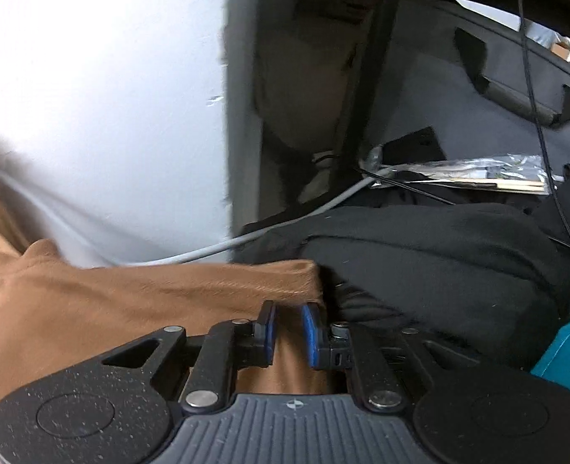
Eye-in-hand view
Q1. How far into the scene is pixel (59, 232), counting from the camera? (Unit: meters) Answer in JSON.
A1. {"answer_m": 0.228}

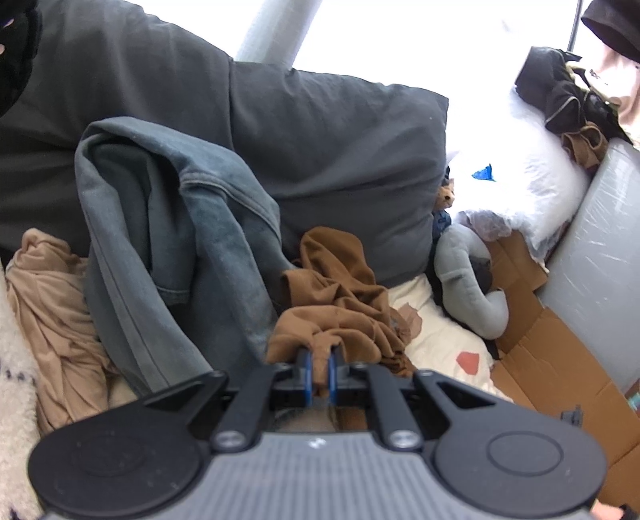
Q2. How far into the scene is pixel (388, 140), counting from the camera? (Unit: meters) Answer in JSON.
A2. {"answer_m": 0.455}

